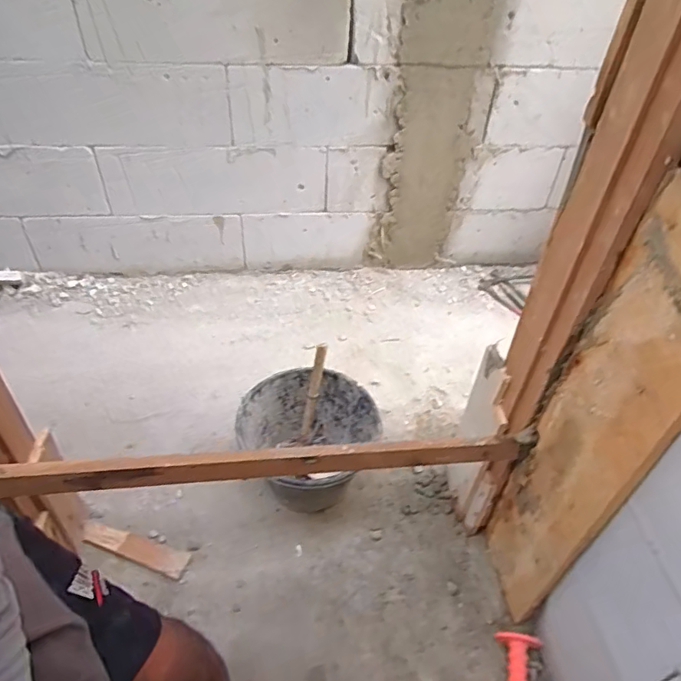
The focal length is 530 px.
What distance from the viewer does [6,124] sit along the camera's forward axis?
129.0 centimetres

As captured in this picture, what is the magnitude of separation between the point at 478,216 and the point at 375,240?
12.58 inches

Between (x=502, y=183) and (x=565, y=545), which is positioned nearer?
(x=565, y=545)

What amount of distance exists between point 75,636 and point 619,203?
0.69 metres

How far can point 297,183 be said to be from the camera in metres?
1.49

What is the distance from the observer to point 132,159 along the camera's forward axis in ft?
4.57

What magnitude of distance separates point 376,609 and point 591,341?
25.18 inches

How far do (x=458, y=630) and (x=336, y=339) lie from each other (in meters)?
0.78

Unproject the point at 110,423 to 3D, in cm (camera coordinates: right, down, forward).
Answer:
(-53.8, 19.4, 124.4)

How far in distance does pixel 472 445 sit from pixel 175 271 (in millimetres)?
1146

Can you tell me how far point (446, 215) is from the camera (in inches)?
63.75

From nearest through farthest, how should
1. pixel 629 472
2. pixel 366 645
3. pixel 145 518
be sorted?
pixel 629 472
pixel 366 645
pixel 145 518

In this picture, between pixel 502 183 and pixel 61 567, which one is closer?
pixel 61 567

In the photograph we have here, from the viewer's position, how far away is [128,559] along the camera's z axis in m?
1.02

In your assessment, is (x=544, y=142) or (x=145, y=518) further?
(x=544, y=142)

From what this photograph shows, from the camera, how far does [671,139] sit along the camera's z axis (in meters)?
0.54

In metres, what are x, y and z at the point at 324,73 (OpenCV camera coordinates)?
(-0.038, -0.653, 1.303)

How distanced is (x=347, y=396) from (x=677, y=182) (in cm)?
76.6

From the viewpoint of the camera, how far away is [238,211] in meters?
1.53

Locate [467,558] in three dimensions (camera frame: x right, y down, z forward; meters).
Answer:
(0.255, 0.438, 1.070)

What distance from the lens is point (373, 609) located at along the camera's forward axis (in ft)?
3.27

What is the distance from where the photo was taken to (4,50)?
3.855 feet

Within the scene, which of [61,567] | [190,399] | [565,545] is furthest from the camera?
[190,399]
